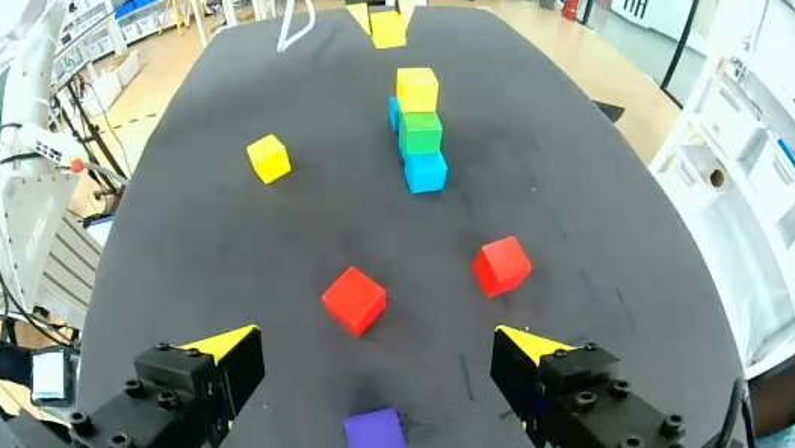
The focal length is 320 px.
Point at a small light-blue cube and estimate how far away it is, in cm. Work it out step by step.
Position in the image: (425, 168)
Endpoints: (405, 174), (446, 172)
Span in the image = sqrt((446 - 405)^2 + (174 - 172)^2) = 41 px
True span ≈ 3.6 cm
Distance from the camera = focal length * true span / span in the image = 320 * 3.6 / 41 = 28.1 cm
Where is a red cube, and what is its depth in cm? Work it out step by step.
Position in the image: (354, 298)
Endpoints: (337, 320), (372, 281)
Span in the image = sqrt((372 - 337)^2 + (320 - 281)^2) = 52 px
True span ≈ 3.4 cm
Distance from the camera = focal length * true span / span in the image = 320 * 3.4 / 52 = 20.9 cm
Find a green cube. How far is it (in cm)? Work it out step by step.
Position in the image: (420, 130)
Endpoints: (420, 112), (420, 153)
Span in the image = 153 - 112 = 41 px
True span ≈ 3.6 cm
Distance from the camera = focal length * true span / span in the image = 320 * 3.6 / 41 = 28.1 cm
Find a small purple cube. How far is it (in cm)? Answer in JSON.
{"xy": [374, 433], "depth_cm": 14.7}
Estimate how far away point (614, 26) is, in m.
3.180
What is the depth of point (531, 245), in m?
0.258
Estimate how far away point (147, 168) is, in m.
0.313
